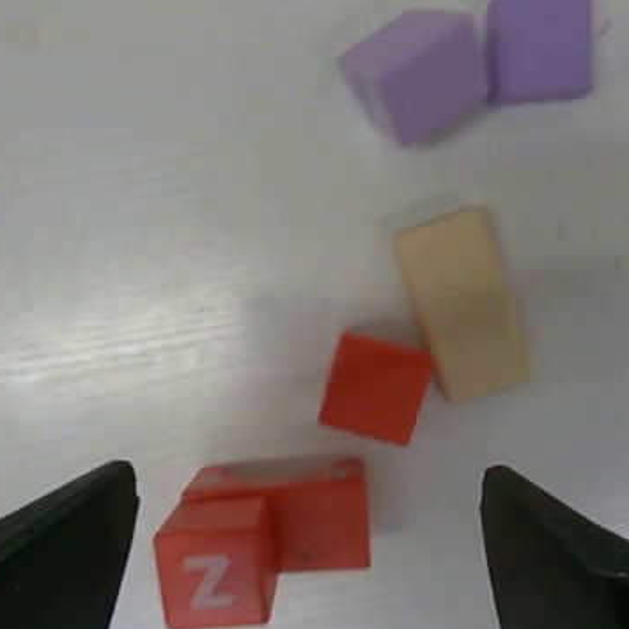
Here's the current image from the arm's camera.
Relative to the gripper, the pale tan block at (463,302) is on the right.
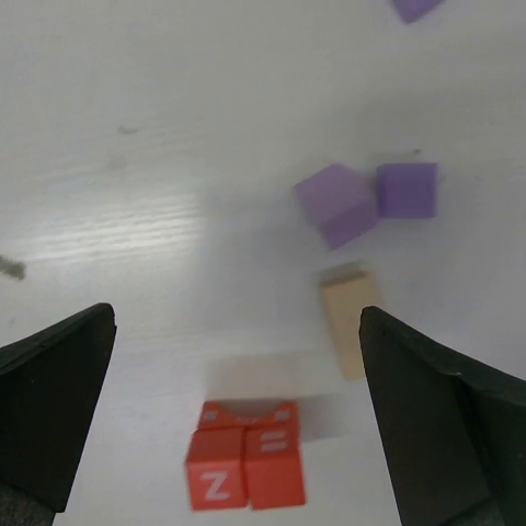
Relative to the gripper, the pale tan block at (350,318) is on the right.
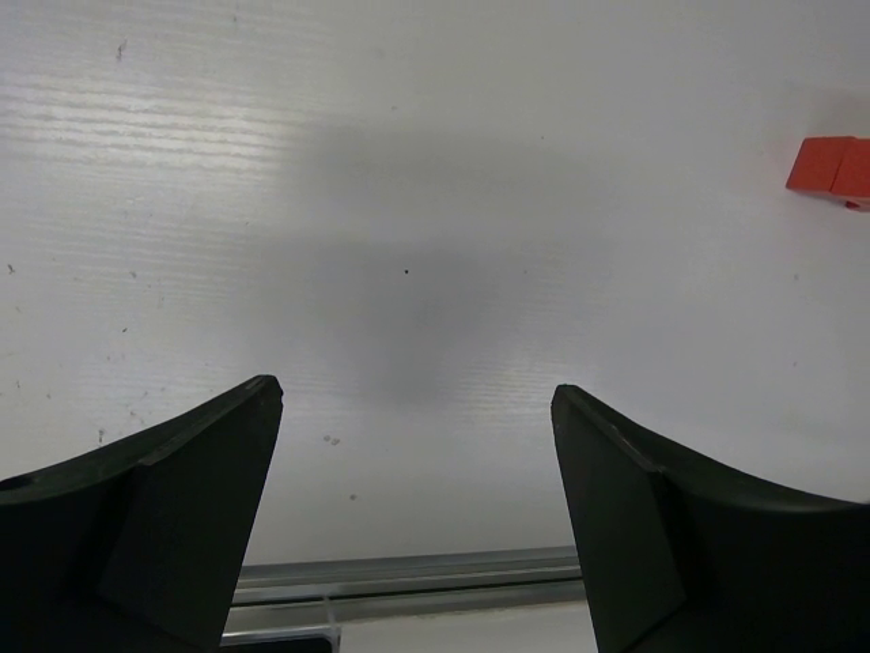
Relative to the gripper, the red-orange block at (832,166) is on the right.
